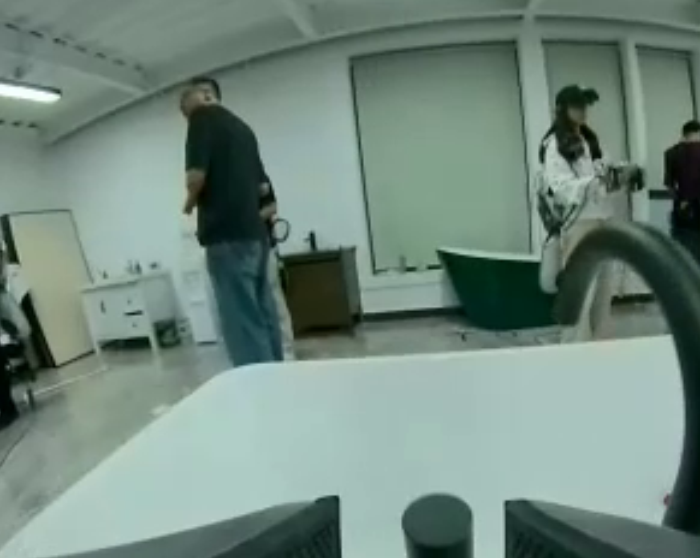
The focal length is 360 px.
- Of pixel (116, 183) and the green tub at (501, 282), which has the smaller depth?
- The green tub at (501, 282).
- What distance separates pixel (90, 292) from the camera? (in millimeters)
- Maybe 5047 millimeters.
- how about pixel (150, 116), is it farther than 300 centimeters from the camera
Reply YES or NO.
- YES
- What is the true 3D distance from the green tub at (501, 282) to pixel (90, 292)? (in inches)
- About 222.9 inches apart.
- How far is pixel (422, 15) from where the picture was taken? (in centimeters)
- I'd estimate 375.2 centimeters.
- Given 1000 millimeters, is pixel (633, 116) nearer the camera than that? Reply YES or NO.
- NO
